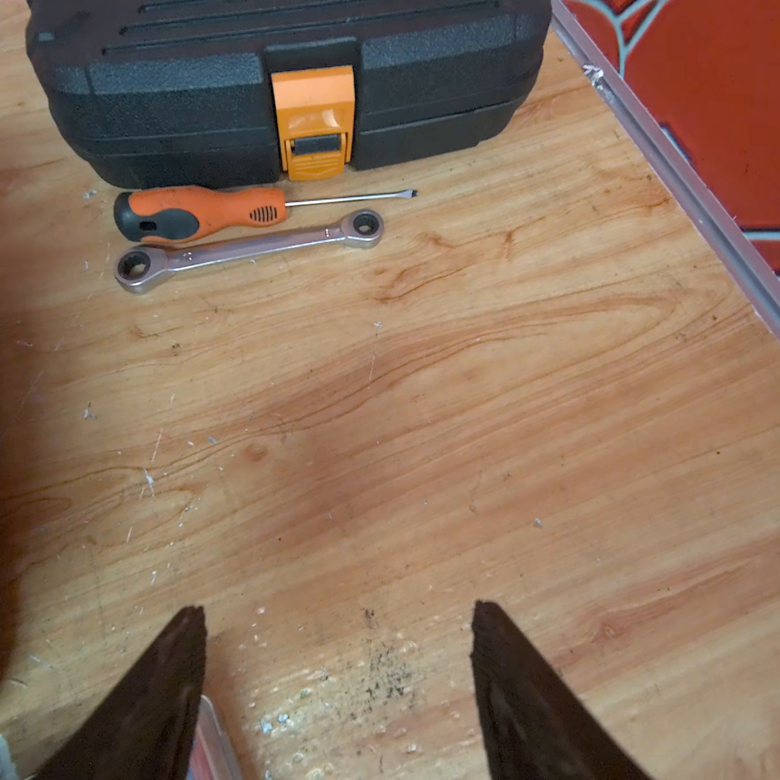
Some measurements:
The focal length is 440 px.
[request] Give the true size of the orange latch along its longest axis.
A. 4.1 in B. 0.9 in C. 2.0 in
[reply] C
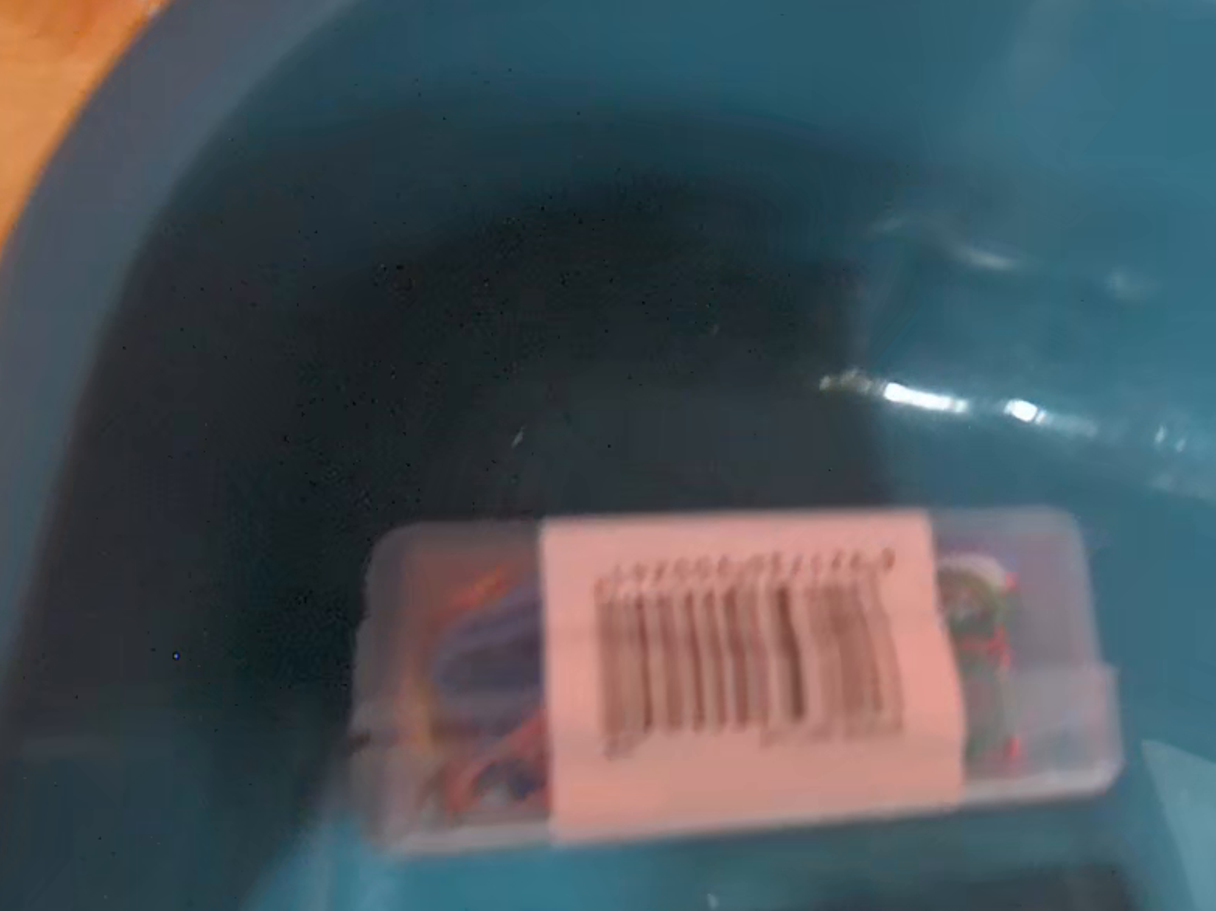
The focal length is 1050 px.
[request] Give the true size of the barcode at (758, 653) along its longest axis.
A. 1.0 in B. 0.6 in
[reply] A
